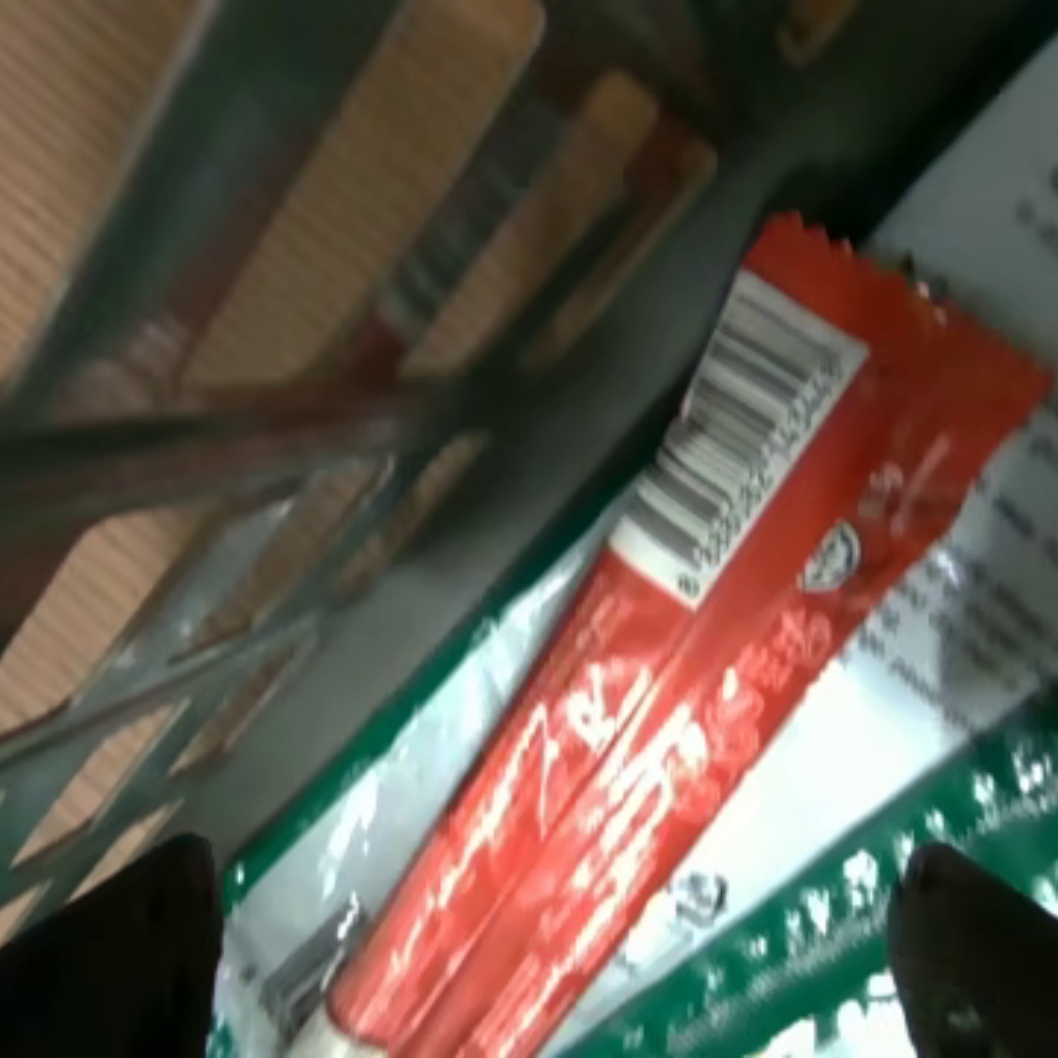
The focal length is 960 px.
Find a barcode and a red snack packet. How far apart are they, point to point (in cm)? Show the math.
Barcode: pixel (780, 362), depth ≈ 9.7 cm
Red snack packet: pixel (859, 398), depth ≈ 9.6 cm
Gap in the image plane ≈ 0.9 cm
Depth gap = 9.7 − 9.6 = 0.1 cm
Straight-line distance = √(gap in the image plane² + depth gap²) = √(0.9² + 0.1²) = 0.9 cm
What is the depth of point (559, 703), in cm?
11.1
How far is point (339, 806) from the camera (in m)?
0.140
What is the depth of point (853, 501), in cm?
9.7
